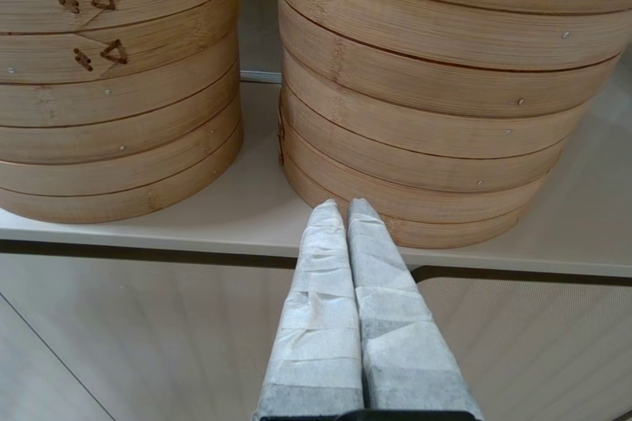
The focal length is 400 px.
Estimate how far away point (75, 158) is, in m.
0.29
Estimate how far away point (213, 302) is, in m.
0.37
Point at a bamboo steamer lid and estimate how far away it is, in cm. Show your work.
Pixel: (454, 35)
Opposite edges: (335, 32), (630, 38)
Apparent size = √((630 − 335)² + (38 − 32)²) = 295 px
Actual size ≈ 16.1 cm
Depth = focal length × actual size / apparent size = 400 × 16.1 / 295 = 21.8 cm
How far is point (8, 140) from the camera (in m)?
0.28
